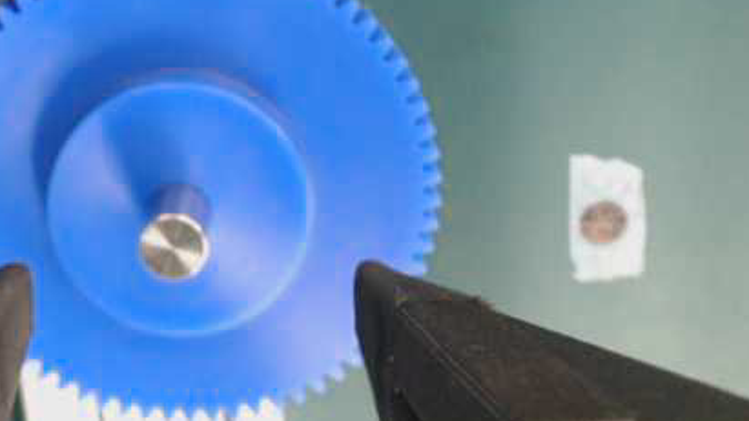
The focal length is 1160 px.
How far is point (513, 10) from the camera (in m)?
0.271
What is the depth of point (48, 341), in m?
0.244
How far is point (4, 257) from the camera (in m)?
0.237
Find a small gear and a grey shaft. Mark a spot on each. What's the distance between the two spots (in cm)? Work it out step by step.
Small gear: pixel (184, 170), depth ≈ 22.2 cm
Grey shaft: pixel (177, 245), depth ≈ 20.7 cm
Gap in the image plane ≈ 1.4 cm
Depth gap = 22.2 − 20.7 = 1.5 cm
Total distance = √(gap in the image plane² + depth gap²) = √(1.4² + 1.5²) = 2.1 cm
